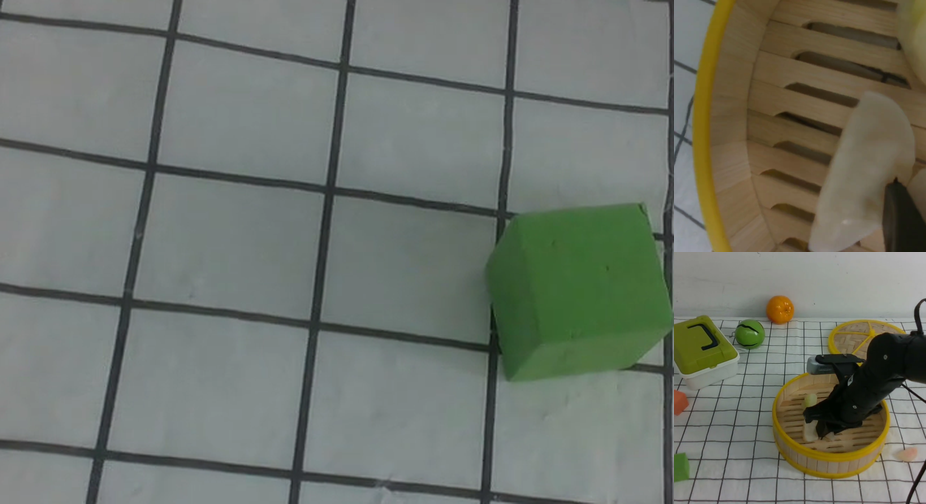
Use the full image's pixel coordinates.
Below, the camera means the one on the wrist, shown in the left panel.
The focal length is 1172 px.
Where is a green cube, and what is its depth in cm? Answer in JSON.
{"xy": [579, 290], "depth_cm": 28.1}
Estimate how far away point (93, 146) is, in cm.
31.4
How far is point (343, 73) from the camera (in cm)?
33.4
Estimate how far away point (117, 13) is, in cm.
32.9
